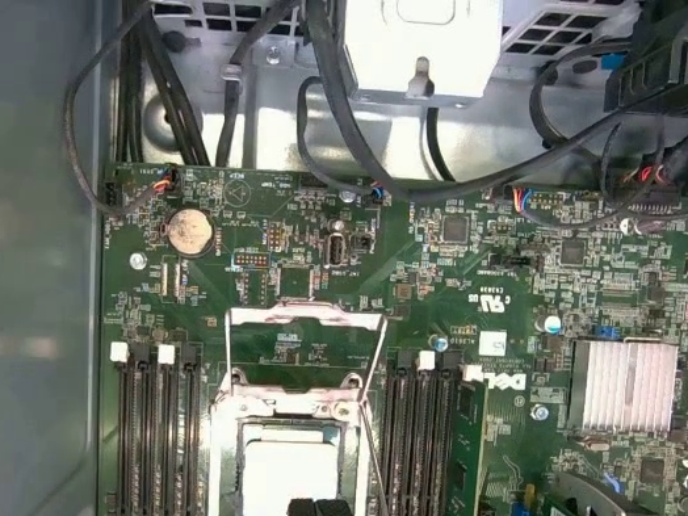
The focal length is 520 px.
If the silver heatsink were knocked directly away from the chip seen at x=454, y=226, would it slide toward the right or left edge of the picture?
right
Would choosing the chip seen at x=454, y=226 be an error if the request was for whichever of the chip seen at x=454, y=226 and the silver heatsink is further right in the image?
yes
